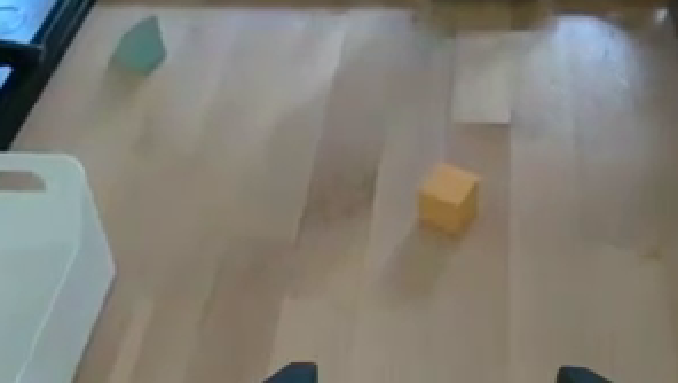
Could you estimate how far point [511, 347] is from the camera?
42.9 centimetres or so.

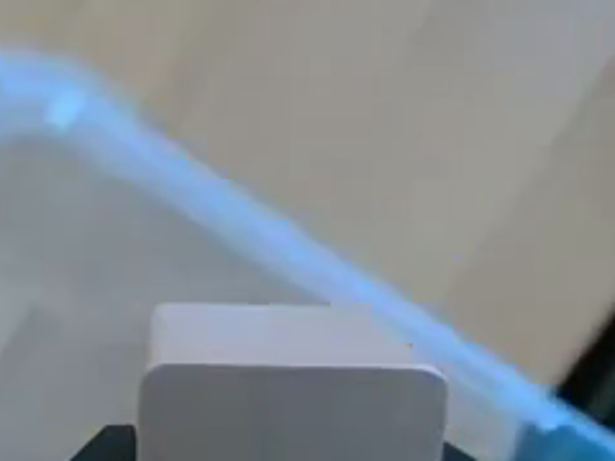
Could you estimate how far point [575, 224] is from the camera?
25.4 centimetres or so.

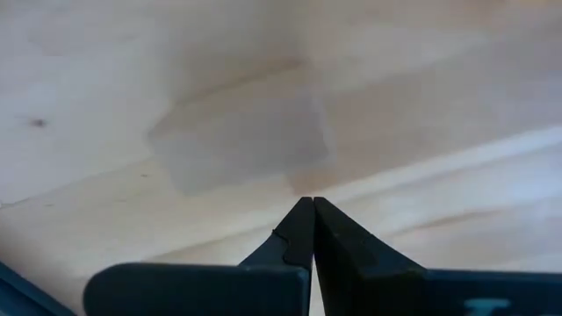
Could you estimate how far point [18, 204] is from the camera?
15.3 centimetres or so.

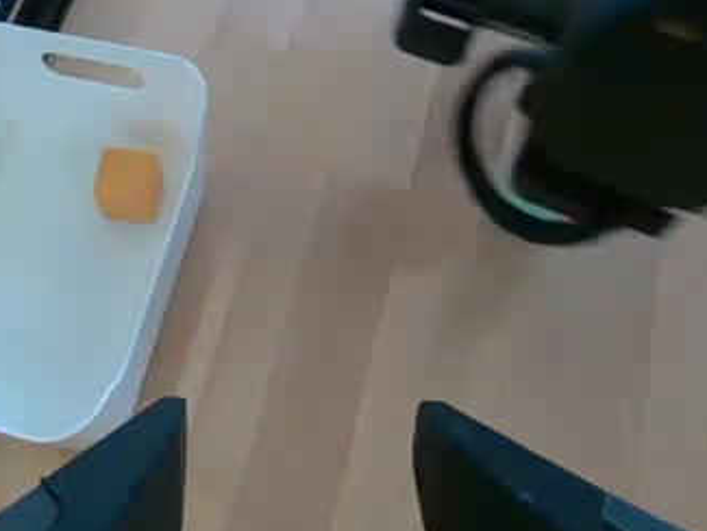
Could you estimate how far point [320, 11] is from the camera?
47.9 centimetres or so.

